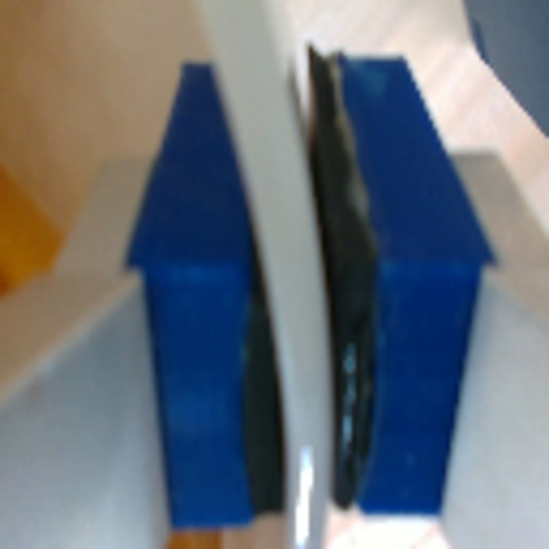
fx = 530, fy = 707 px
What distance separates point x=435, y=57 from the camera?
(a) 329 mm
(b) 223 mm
a
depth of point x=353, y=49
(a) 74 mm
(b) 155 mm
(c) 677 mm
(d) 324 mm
d
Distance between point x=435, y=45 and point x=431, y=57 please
6 mm
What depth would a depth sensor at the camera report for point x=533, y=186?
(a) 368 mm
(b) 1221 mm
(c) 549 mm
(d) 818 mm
a
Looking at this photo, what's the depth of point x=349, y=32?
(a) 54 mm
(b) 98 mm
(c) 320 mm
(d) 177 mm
c
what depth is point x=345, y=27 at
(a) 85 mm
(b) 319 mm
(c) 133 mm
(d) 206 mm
b
